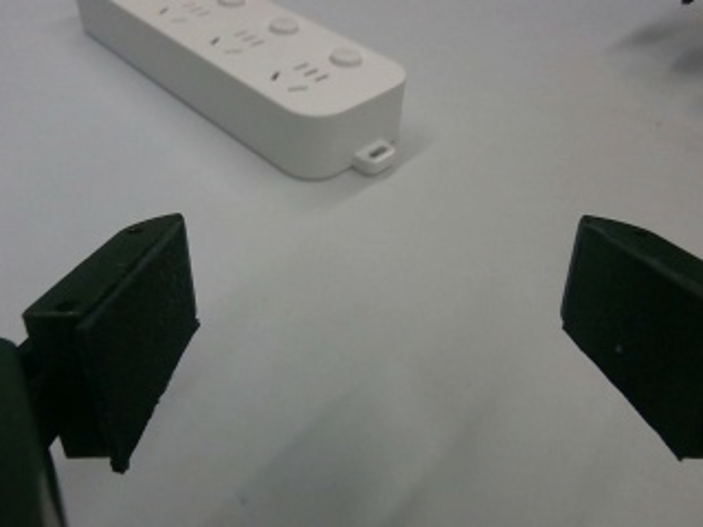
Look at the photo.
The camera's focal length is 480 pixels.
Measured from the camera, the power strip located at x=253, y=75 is 0.201 m away.
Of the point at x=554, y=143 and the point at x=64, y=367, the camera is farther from the point at x=554, y=143.
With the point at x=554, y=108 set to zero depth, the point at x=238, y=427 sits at -0.142 m.
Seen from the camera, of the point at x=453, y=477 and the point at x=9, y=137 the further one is the point at x=9, y=137.
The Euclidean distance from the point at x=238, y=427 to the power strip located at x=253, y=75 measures 0.143 m.
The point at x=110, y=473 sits 0.121 m from the camera.
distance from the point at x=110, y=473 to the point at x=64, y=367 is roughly 0.070 m
